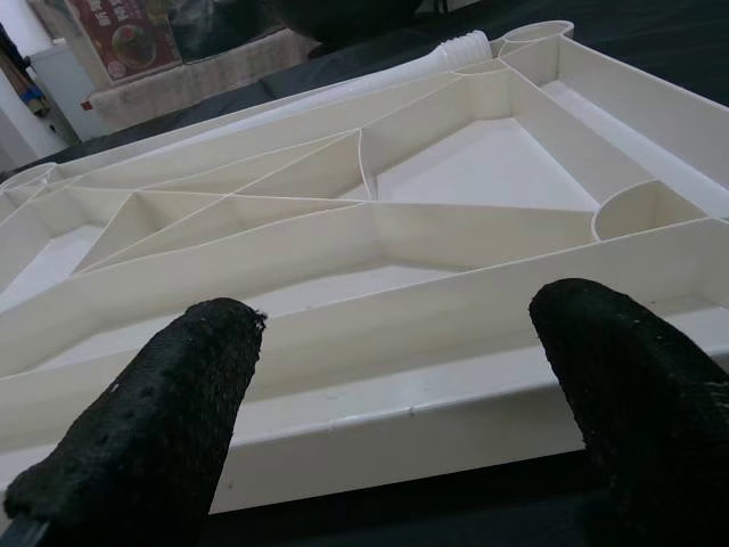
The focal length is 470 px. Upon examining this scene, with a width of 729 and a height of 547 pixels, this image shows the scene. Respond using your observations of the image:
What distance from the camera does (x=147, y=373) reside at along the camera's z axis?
0.07 metres

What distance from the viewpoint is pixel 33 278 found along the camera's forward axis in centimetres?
30.3

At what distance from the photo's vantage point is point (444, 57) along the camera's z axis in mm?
355

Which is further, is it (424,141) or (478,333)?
(424,141)

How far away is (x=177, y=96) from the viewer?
0.99 m

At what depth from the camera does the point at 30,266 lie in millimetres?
321

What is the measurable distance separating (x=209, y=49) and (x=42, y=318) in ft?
3.05

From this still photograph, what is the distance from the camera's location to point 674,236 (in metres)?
0.12

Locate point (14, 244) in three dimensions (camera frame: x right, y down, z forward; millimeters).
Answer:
(-247, -22, 319)

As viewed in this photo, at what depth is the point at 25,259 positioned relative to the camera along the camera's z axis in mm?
324

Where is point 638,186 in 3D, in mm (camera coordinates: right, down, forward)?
(85, -29, 149)

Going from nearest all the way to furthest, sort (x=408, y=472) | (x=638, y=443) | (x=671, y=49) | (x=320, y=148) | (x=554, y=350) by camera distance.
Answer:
(x=638, y=443) < (x=554, y=350) < (x=408, y=472) < (x=320, y=148) < (x=671, y=49)

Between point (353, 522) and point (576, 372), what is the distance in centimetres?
7.8

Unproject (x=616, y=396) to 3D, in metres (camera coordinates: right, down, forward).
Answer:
(0.038, 0.019, 0.073)

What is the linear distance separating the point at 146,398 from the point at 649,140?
0.24 m

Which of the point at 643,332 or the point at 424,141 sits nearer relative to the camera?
the point at 643,332

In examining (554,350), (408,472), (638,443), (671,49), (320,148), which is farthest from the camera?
(671,49)

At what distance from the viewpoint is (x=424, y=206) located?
0.19 meters

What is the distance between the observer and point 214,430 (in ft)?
0.25

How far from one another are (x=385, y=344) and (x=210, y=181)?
21.9 centimetres

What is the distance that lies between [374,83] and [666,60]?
0.668 ft
